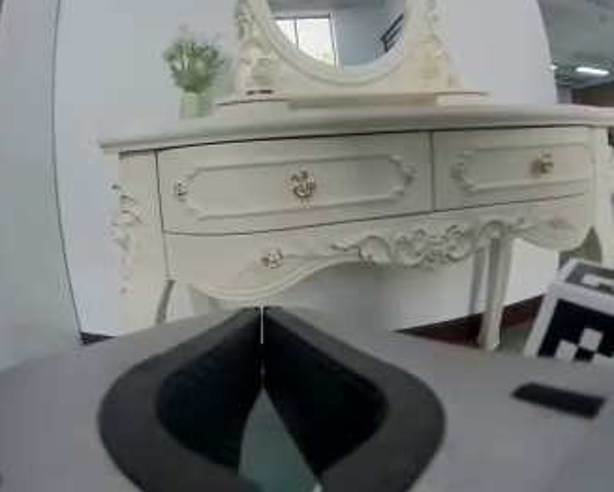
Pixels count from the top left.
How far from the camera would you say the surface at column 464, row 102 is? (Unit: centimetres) Approx. 65.4 cm
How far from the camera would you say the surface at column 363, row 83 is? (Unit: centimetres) Approx. 70.7 cm
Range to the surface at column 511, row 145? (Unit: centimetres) Approx. 40.3 cm
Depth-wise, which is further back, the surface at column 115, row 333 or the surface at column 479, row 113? The surface at column 115, row 333
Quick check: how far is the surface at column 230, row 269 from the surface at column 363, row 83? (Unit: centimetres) Approx. 63.8 cm
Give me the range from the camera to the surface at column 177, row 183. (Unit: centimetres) Approx. 34.8 cm
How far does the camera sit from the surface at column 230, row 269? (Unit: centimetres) Approx. 38.9 cm
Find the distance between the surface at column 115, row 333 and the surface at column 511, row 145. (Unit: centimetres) Approx. 123.4 cm
